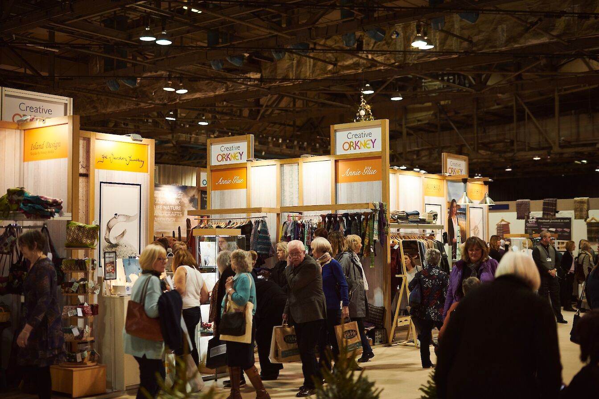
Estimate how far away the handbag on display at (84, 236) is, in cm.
631.2
